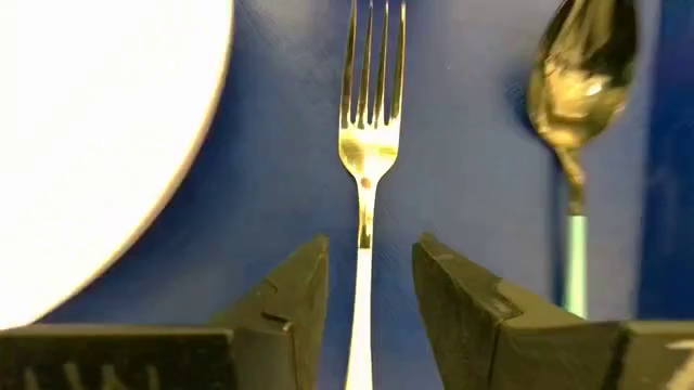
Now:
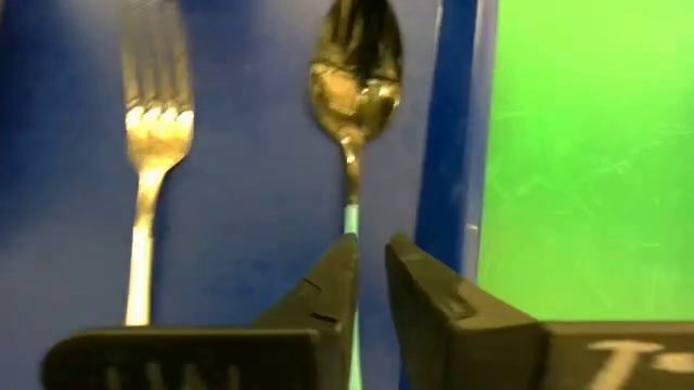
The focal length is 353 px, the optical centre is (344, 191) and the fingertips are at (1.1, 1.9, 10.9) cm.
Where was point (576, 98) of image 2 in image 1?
out of view
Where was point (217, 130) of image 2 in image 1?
[421, 133]
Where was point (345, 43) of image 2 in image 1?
[576, 41]
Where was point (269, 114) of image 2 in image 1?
[473, 120]
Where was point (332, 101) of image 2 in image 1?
[556, 103]
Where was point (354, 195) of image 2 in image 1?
[576, 204]
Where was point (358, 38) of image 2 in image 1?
[589, 35]
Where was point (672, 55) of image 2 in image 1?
out of view
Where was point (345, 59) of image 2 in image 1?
[576, 57]
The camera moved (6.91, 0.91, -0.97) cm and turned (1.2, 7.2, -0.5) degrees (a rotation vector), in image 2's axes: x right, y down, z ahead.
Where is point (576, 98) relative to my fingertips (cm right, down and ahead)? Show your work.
In image 1: out of view, so can't triangulate
Estimated depth ≈ 17.2 cm
Right of the camera = (x − centre x) × depth ÷ focal length = (576 − 344) × 17.2 ÷ 353 = 11.3 cm
Down from the camera = (y − centre y) × depth ÷ focal length = (98 − 191) × 17.2 ÷ 353 = -4.5 cm
Offset = (right, down, depth) − fingertips = (11.3, -4.5, 17.2) − (1.1, 1.9, 10.9) = (10.2, -6.4, 6.3) cm
Between the fingers? no
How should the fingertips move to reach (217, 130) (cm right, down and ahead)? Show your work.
In image 1: (421, 133)
Lens distortion: small
With the camera's turn undone = (421, 133) rotated by (-1.2, -7.2, 0.5) degrees = (376, 142)
Disparity in x = 376 − 217 = 159 px
Pixels from centre = 376 − 344 = 32 px
Depth = (focal length × move right − pixels from centre × move ahead) ÷ disparity = (353 × 6.91 − 32 × (-0.97)) ÷ 159 = (2439.23 − (-31.04)) ÷ 159 = 2470.27 ÷ 159 = 15.5 cm
Right of the camera = (x − centre x) × depth ÷ focal length = (217 − 344) × 15.5 ÷ 353 = -5.6 cm
Down from the camera = (y − centre y) × depth ÷ focal length = (130 − 191) × 15.5 ÷ 353 = -2.7 cm
Offset = (right, down, depth) − fingertips = (-5.6, -2.7, 15.5) − (1.1, 1.9, 10.9) = (-6.7, -4.6, 4.6) cm
Between the fingers? no
